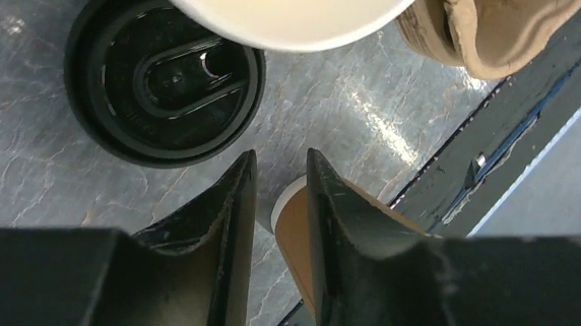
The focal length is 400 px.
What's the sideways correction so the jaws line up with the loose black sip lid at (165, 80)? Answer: 2.0 inches left
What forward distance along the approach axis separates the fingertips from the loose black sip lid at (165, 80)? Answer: ~1.6 inches
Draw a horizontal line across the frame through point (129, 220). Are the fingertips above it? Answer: yes
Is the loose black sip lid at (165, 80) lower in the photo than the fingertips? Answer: no
